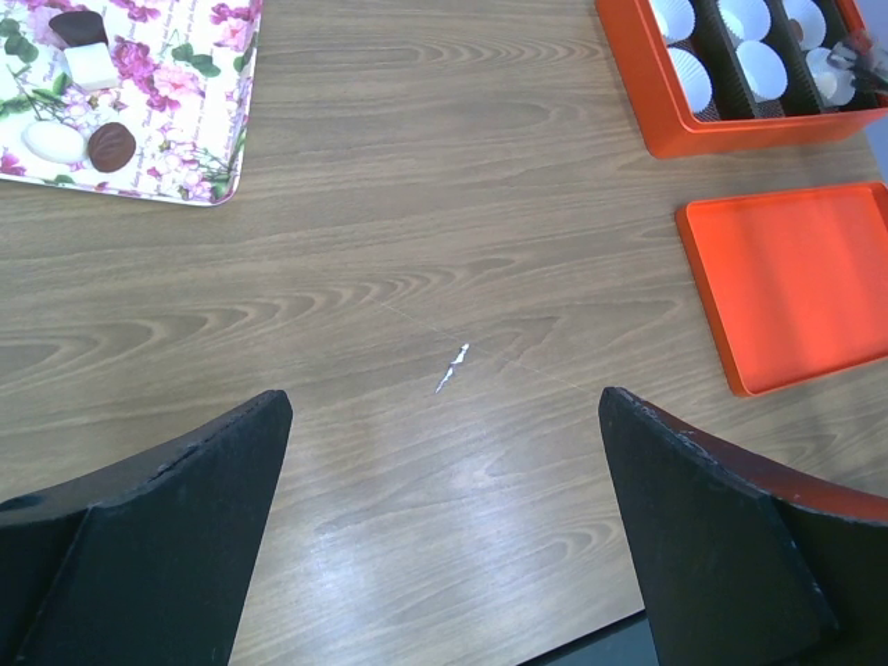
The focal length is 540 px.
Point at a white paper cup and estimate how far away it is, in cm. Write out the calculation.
Position in the image: (691, 72)
Endpoints: (683, 50), (706, 108)
Span in the image = sqrt((706 - 683)^2 + (108 - 50)^2) = 62 px
Physical span ≈ 6.6 cm
Distance from the camera = focal length * physical span / span in the image = 540 * 6.6 / 62 = 57.5 cm
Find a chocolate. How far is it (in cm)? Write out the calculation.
Position in the image: (113, 144)
Endpoints: (93, 165), (127, 131)
Span in the image = sqrt((127 - 93)^2 + (165 - 131)^2) = 48 px
Physical span ≈ 3.5 cm
Distance from the camera = focal length * physical span / span in the image = 540 * 3.5 / 48 = 39.4 cm
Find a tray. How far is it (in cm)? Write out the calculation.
Position in the image: (787, 264)
Endpoints: (781, 193), (803, 381)
Span in the image = sqrt((803 - 781)^2 + (381 - 193)^2) = 189 px
Physical span ≈ 21.1 cm
Distance from the camera = focal length * physical span / span in the image = 540 * 21.1 / 189 = 60.3 cm
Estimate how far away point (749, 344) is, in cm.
53.2
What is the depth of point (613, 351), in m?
0.48
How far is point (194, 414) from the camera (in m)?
0.37
